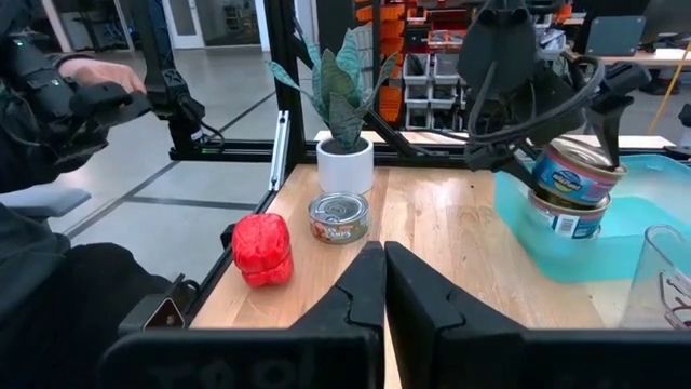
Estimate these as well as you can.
| object width the red pepper (inches) | 2.5 |
| the tin can seen at x=339, y=210 grasp width (inches) | 3.0 |
